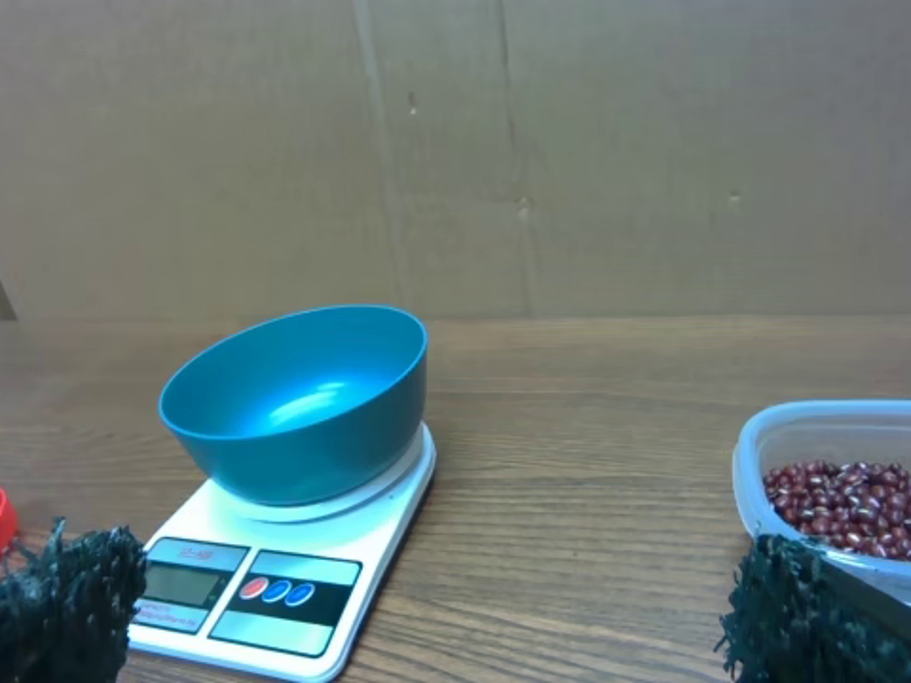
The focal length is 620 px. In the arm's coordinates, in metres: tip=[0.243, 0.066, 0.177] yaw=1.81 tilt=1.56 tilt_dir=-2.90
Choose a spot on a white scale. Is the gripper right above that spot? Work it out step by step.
White scale: at (266, 572)
Going straight down, the gripper lands: below the picture
Offset right in the picture ≈ -0.125 m
Offset up in the picture ≈ 0.182 m
Picture right, in the arm's axes = (cos(yaw), sin(yaw)) = (cos(1.81), sin(1.81)) = (-0.237, 0.972)
Picture up, in the arm's axes = (-sin(yaw), cos(yaw)) = (-0.972, -0.237)
Move = offset right · picture right + offset up · picture up = -0.125 · (-0.237, 0.972) + 0.182 · (-0.972, -0.237) = (-0.147, -0.165) m
Target = tip + move = (0.243, 0.066) + (-0.147, -0.165) = (0.096, -0.099) m
Distance to move = √((-0.147)² + (-0.165)²) = 0.221 m
Lined up (within 0.02 m)? 0.221 ≥ 0.02, so no
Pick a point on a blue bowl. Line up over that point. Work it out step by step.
Blue bowl: at (291, 406)
Going straight down, the gripper lands: below the picture
Offset right in the picture ≈ -0.139 m
Offset up in the picture ≈ 0.321 m
Picture right, in the arm's axes = (cos(yaw), sin(yaw)) = (cos(1.81), sin(1.81)) = (-0.237, 0.972)
Picture up, in the arm's axes = (-sin(yaw), cos(yaw)) = (-0.972, -0.237)
Move = offset right · picture right + offset up · picture up = -0.139 · (-0.237, 0.972) + 0.321 · (-0.972, -0.237) = (-0.279, -0.211) m
Target = tip + move = (0.243, 0.066) + (-0.279, -0.211) = (-0.036, -0.145) m
Distance to move = √((-0.279)² + (-0.211)²) = 0.350 m
Lined up to begin with (within 0.02 m)? 0.350 ≥ 0.02, so no
